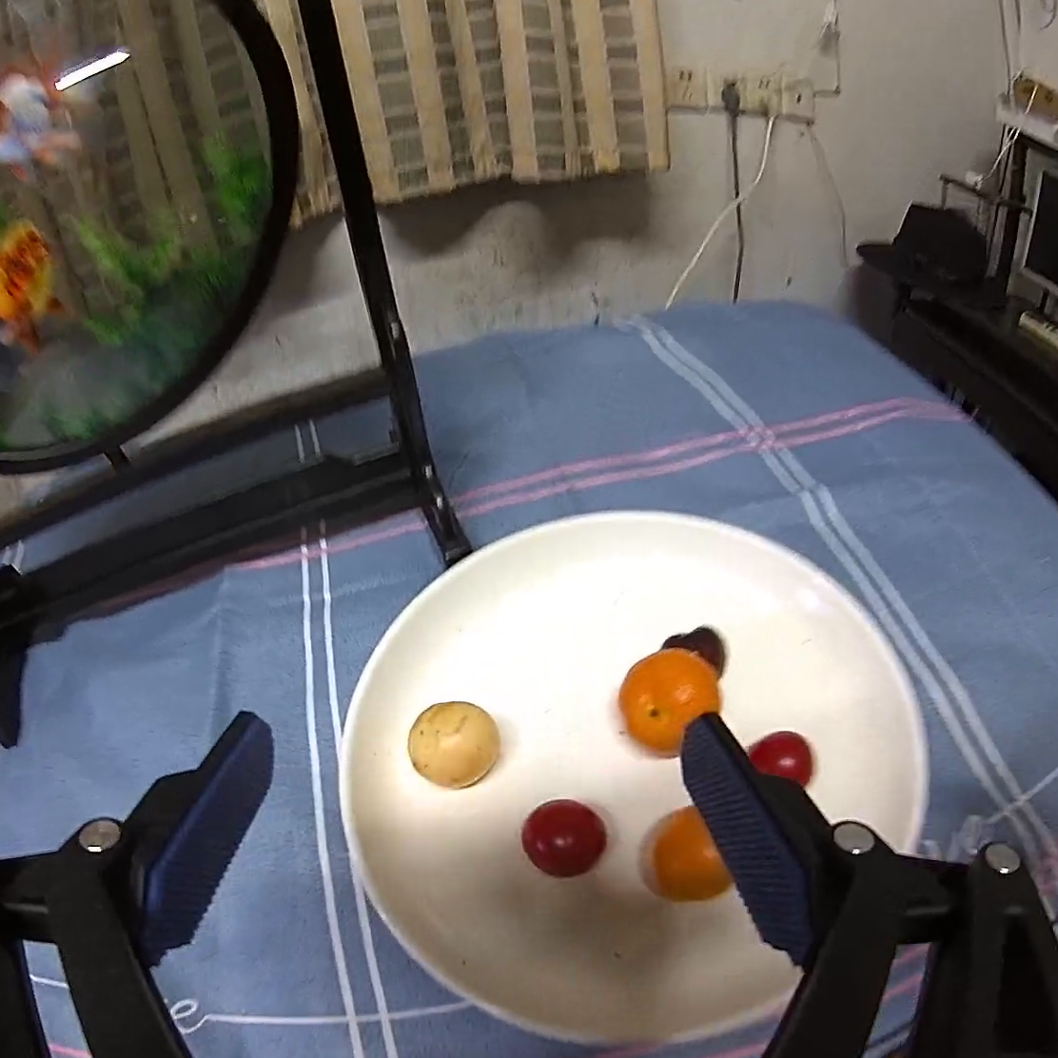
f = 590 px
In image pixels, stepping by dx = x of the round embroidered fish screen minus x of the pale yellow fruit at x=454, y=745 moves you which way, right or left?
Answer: left
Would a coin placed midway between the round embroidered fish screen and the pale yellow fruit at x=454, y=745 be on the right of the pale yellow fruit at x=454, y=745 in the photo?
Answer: no
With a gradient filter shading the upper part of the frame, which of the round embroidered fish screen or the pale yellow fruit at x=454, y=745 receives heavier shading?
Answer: the round embroidered fish screen
